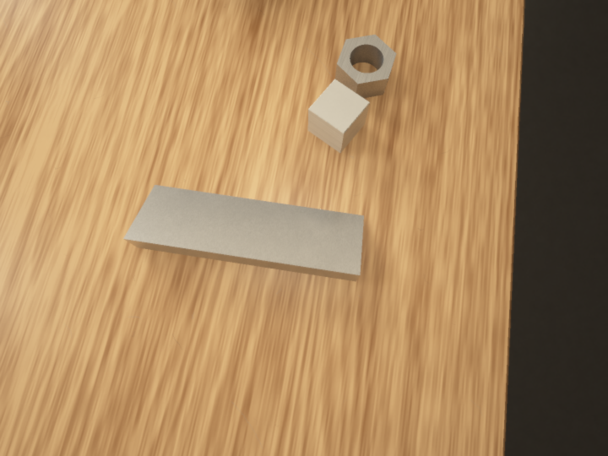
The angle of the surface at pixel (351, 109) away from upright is 90°.
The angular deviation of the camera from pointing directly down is 16°.
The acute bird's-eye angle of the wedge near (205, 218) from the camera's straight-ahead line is 80°.
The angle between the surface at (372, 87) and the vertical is 0°.
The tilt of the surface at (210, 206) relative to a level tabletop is 27°.
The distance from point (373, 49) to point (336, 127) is 7.9 cm.
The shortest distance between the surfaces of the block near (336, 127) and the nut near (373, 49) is 1.2 cm.
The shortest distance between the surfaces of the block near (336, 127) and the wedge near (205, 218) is 4.4 cm.
